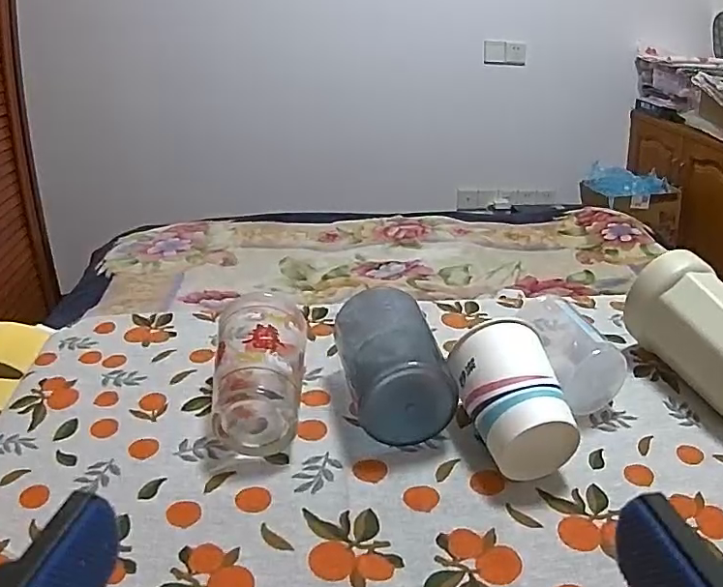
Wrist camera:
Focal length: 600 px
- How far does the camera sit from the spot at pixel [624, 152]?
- About 7.9 ft.
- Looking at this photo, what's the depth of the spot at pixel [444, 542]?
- About 1.0 ft.
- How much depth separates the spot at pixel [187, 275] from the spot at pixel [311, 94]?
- About 3.1 ft.
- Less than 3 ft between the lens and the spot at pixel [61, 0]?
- No.
